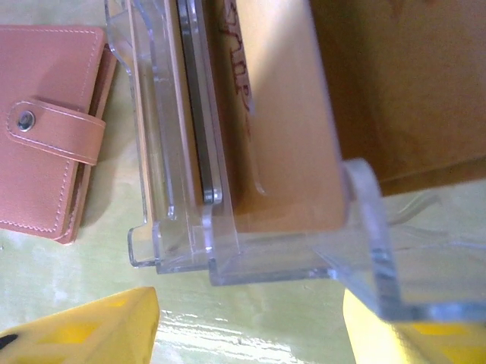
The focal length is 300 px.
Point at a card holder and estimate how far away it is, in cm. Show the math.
Pixel: (58, 68)
Edge pixels: (57, 26), (57, 240)
Size in the image = 240 − 26 = 214 px
Physical size ≈ 11.2 cm
Depth = focal length × physical size ÷ size in the image = 300 × 11.2 ÷ 214 = 15.7 cm
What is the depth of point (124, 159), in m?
0.147
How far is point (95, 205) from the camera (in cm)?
14.9
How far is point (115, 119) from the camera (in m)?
0.151
